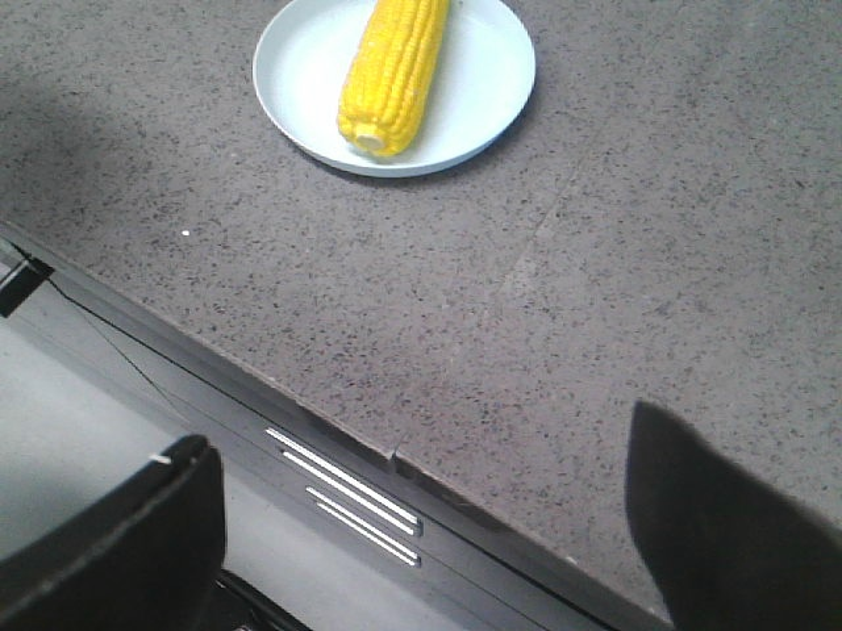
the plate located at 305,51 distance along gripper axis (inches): 15.2
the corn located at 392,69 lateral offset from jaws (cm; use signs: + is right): -2.0
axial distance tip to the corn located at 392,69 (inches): 12.1
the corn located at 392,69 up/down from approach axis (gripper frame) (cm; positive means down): -6.4
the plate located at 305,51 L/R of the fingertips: left
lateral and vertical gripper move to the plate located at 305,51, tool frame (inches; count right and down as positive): (-3.3, -2.9)
